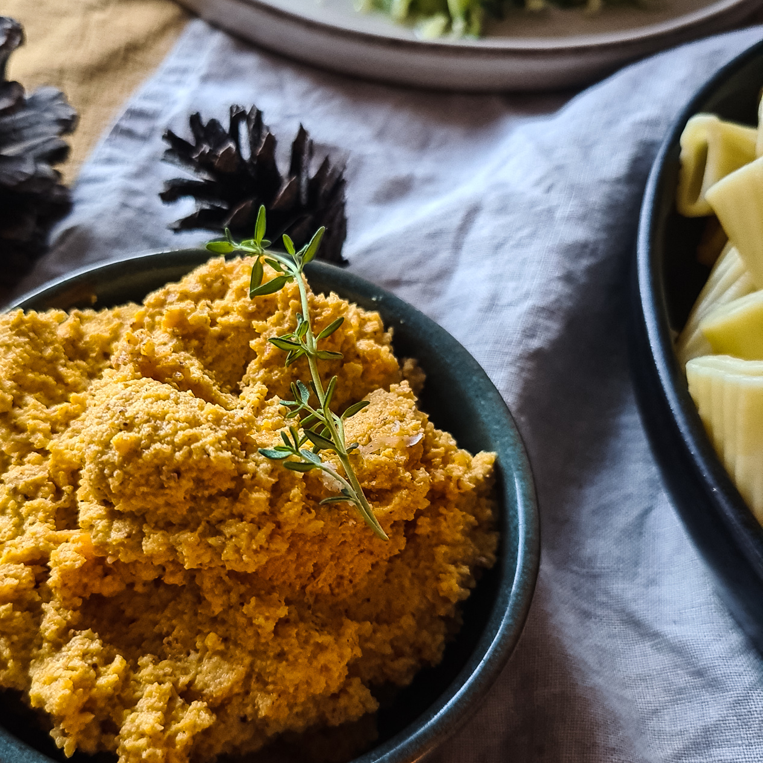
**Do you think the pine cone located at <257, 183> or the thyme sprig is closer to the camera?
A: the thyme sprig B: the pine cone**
A

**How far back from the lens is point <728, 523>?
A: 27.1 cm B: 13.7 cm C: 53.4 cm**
A

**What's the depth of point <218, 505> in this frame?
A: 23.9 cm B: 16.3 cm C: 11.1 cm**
A

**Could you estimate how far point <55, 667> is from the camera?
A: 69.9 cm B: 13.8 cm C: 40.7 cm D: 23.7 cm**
D

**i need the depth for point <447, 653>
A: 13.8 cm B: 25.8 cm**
B

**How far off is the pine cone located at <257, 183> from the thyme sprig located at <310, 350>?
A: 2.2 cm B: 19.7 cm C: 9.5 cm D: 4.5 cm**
C

